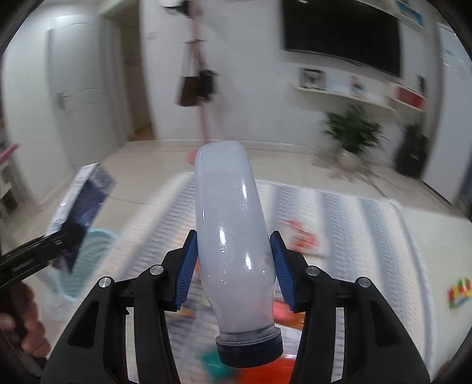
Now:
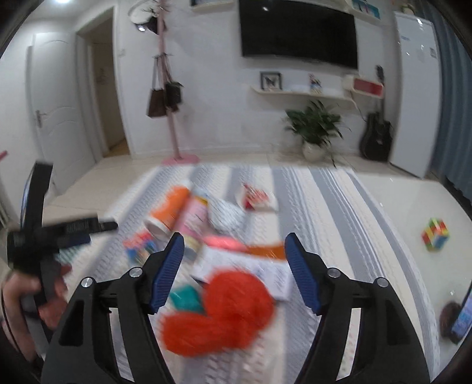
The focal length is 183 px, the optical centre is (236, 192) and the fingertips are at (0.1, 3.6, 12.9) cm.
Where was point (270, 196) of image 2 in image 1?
[320, 239]
